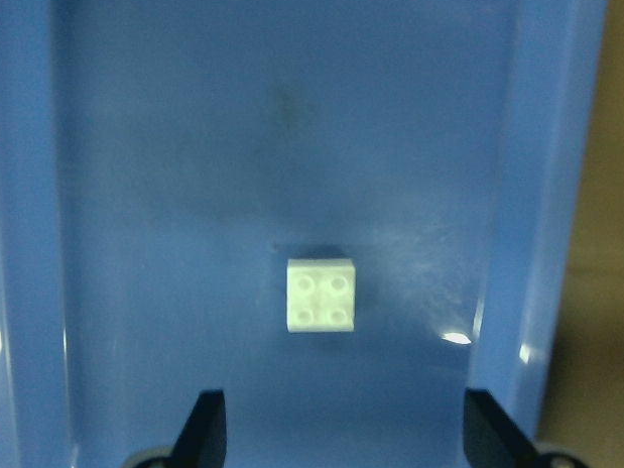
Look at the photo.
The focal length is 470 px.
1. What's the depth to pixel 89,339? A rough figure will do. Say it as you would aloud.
two hundred thirty-eight millimetres
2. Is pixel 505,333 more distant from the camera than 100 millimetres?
yes
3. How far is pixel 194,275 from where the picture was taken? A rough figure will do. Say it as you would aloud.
two hundred thirty-two millimetres
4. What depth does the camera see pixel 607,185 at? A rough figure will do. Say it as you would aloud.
two hundred twenty-five millimetres
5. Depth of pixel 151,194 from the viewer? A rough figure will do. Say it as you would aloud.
two hundred twenty-two millimetres
